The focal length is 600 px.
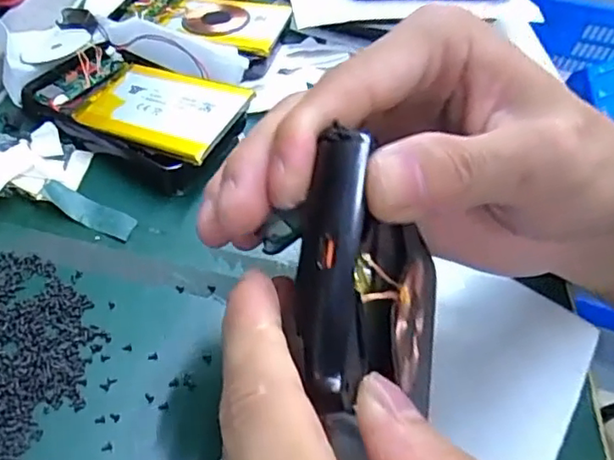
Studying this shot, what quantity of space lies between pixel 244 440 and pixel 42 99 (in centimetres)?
25.0

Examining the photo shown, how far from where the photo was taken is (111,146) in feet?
0.930

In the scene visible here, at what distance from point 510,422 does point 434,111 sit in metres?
0.128

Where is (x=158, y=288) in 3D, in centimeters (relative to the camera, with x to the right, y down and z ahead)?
(-6.4, 2.5, 24.6)

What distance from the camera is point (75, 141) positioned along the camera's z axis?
29.2cm

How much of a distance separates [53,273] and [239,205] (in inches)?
5.07

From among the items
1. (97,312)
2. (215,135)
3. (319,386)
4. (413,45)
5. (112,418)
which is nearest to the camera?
(319,386)

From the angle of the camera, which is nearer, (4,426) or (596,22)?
(4,426)

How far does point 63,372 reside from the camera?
0.210 meters

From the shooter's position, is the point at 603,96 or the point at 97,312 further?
the point at 603,96

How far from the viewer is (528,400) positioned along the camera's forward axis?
0.260 metres

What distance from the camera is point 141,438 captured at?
20.3 centimetres

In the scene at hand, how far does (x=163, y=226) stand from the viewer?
270mm

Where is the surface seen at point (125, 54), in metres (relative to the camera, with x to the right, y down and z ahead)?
(-0.105, -0.101, 0.330)

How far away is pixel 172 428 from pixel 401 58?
14.4 cm

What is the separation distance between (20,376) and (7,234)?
0.073m

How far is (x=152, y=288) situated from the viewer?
245 mm

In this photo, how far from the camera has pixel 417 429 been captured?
0.436 feet

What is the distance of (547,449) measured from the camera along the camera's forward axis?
248 mm

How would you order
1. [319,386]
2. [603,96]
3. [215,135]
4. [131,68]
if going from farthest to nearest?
[603,96] > [131,68] > [215,135] > [319,386]

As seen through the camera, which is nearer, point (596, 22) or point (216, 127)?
point (216, 127)

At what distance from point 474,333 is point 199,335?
0.115m

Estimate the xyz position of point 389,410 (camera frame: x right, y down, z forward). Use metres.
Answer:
(0.016, 0.039, 0.136)
